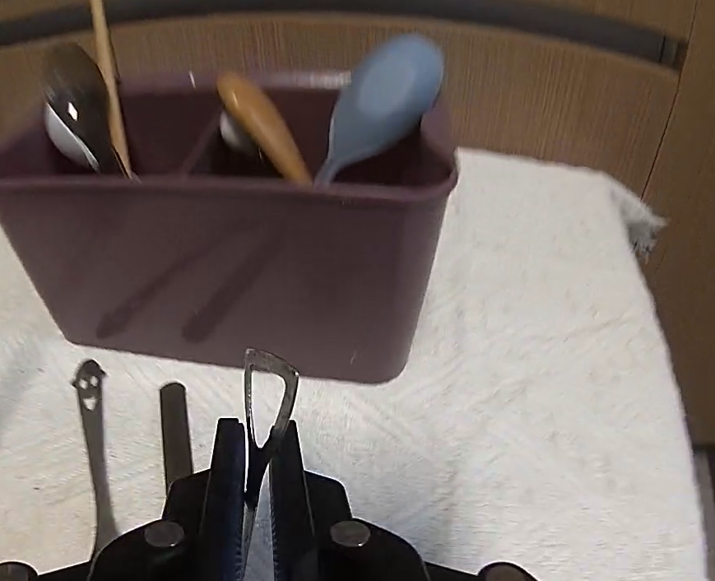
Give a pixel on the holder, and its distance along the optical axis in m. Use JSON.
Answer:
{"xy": [220, 247], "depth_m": 0.169}

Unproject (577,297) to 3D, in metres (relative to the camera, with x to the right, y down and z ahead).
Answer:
(0.124, 0.003, 0.265)

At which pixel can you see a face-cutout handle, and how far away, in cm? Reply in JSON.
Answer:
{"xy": [94, 428], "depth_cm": 19.6}

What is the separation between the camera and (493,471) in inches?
7.69

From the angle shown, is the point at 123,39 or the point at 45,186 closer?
the point at 45,186

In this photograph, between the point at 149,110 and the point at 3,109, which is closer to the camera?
the point at 149,110

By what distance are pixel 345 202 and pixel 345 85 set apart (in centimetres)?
7.7

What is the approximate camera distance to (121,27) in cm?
31.9

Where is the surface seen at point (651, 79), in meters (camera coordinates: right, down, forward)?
(0.224, -0.151, 0.305)

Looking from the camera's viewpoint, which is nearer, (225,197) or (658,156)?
(225,197)

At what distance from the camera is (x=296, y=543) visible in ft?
0.250

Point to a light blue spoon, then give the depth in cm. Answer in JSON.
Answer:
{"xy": [384, 90], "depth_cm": 18.9}

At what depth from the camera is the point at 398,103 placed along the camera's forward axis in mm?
188

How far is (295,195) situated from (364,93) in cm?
6.7

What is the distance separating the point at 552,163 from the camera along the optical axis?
0.365m

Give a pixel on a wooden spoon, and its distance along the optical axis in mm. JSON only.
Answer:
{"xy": [261, 123], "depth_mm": 187}

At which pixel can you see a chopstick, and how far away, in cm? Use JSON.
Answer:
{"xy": [104, 33], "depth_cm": 19.3}

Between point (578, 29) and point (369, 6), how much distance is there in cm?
14.8

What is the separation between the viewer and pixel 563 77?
1.047 ft

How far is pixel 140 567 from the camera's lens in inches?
2.55

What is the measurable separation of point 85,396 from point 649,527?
26.3cm

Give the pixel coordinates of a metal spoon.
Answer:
(269, 403)

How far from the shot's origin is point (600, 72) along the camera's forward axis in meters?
0.310
